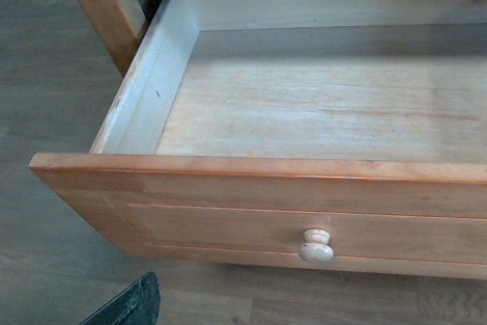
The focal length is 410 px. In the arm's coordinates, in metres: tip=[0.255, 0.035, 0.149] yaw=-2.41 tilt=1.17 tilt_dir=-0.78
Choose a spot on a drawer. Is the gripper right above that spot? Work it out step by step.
Drawer: at (216, 232)
Going straight down, the gripper lands: below the picture
Gap right in the picture: about -0.086 m
Gap up in the picture: about 0.120 m
Picture right, in the arm's axes = (cos(yaw), sin(yaw)) = (cos(-2.41), sin(-2.41)) = (-0.744, -0.668)
Picture up, in the arm's axes = (-sin(yaw), cos(yaw)) = (0.668, -0.744)
Move = gap right * picture right + gap up * picture up = -0.086 * (-0.744, -0.668) + 0.120 * (0.668, -0.744) = (0.144, -0.032) m
New position = tip + move = (0.255, 0.035) + (0.144, -0.032) = (0.399, 0.003) m
Length of the move = sqrt(0.144^2 + (-0.032)^2) = 0.148 m
Lined up (within 0.02 m)? 0.148 >= 0.02, so no
